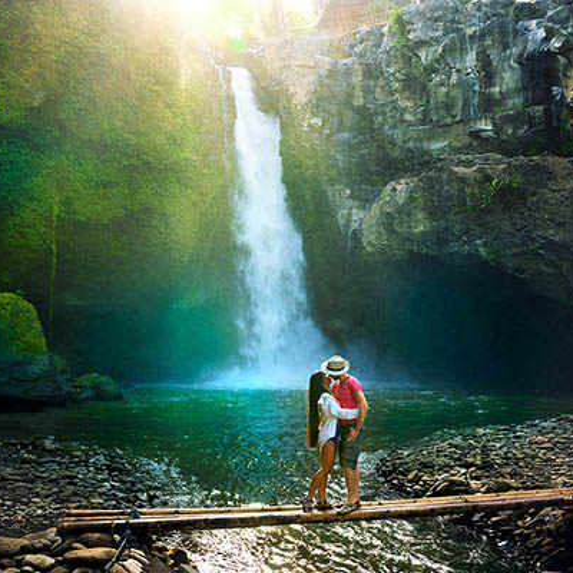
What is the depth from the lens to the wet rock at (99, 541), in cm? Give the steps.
Edge pixels: (77, 540), (116, 540)
Actual span across the line of sight ≈ 37.9 cm
Span in pixels = 116 − 77 = 39 px
Focal length ≈ 520 px
Depth = focal length × actual span ÷ span in pixels = 520 × 37.9 ÷ 39 = 505.3 cm
